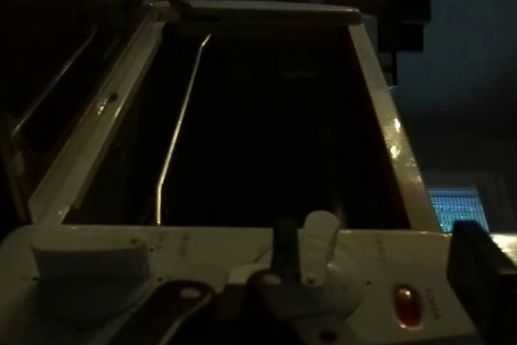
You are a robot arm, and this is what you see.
Would a 0.026m slot accommodate the end knob widthwise?
Answer: nope
Please determine how far apart the pale control strip at (204, 250) and the red light at (407, 307) are.
Answer: 0.077m
Camera-to-pale control strip range?
Answer: 0.201m
